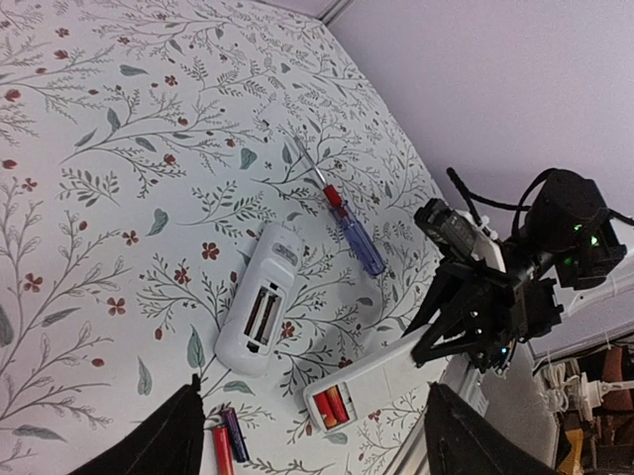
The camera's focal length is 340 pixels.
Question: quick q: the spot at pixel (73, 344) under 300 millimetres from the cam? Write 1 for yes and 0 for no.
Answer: 1

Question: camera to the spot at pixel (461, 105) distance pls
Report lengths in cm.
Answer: 64.1 centimetres

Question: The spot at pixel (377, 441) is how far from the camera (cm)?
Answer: 29.3 centimetres

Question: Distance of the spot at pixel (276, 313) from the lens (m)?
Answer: 0.265 metres

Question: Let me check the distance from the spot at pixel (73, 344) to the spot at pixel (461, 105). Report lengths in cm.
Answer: 74.7 centimetres

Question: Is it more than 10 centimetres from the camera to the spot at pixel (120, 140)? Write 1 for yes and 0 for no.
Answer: 1

